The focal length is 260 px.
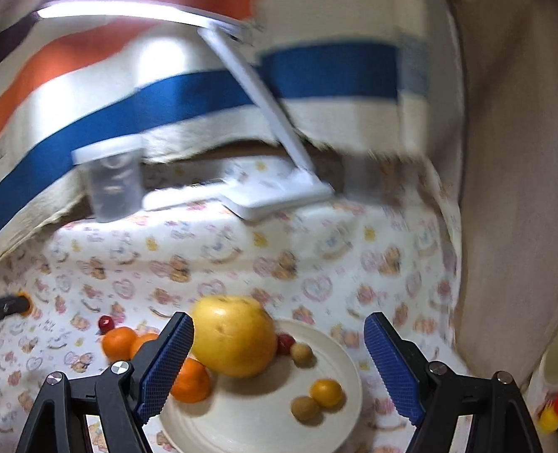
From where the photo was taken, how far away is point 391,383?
73mm

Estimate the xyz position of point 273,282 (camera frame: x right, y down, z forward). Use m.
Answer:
(-0.006, 0.068, 0.307)

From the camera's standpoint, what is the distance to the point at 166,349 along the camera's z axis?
7.9 cm

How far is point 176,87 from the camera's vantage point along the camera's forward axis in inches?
10.44

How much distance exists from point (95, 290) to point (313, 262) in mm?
319

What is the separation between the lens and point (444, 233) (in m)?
0.30

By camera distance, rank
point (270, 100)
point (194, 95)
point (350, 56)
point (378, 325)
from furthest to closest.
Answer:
point (194, 95) → point (270, 100) → point (350, 56) → point (378, 325)

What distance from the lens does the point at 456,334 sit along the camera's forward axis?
10.47 inches

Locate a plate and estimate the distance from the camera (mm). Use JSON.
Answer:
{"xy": [263, 444], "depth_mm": 158}

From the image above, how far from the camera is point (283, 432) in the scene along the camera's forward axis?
0.17 m

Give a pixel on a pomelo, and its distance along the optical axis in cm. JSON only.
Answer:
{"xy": [233, 336], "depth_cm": 20.4}

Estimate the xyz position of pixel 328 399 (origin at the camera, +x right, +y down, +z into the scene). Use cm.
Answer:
(4.4, 15.2, 18.6)

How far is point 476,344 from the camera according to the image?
8.92 inches

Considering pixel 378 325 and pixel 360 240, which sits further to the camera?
pixel 360 240

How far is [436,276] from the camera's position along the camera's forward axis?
0.30 m

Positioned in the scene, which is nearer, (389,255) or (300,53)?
(300,53)

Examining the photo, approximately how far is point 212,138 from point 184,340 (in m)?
0.30

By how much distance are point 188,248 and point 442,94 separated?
39.3cm

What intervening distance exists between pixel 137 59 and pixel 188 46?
0.07 metres
